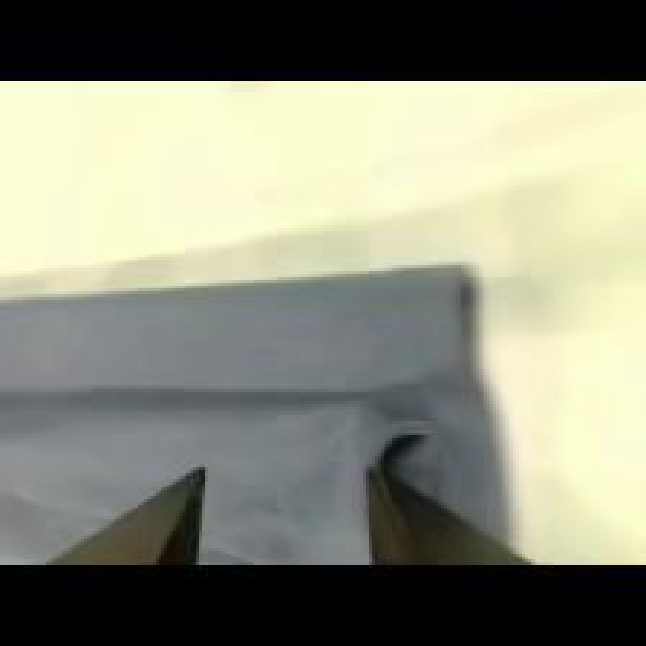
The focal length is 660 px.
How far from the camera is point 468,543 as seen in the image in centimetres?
14.2

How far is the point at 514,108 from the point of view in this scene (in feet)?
0.555

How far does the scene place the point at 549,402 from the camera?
190mm

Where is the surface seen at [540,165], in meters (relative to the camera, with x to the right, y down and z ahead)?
(0.067, -0.050, 0.170)

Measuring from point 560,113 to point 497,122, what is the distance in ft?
0.051

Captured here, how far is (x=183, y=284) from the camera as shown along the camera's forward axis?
257 millimetres

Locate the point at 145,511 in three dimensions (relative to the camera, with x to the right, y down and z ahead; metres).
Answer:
(-0.032, 0.037, 0.158)

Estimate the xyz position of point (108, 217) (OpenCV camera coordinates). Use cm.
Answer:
(-7.0, -5.8, 26.9)

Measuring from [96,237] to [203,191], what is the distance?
64 mm

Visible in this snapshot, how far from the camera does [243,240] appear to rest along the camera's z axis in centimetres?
23.4

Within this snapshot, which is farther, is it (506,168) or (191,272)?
(191,272)

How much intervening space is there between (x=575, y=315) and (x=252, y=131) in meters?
0.115

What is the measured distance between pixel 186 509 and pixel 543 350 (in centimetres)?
10.7

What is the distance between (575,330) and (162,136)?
154 mm

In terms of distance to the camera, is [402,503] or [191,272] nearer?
[402,503]

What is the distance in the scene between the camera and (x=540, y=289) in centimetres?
17.9

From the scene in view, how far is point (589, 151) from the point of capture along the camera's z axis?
16.3 cm

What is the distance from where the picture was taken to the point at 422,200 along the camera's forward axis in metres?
0.191

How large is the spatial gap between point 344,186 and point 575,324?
78mm

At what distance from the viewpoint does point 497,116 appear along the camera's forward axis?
172 mm

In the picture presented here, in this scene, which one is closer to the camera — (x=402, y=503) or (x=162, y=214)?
(x=402, y=503)
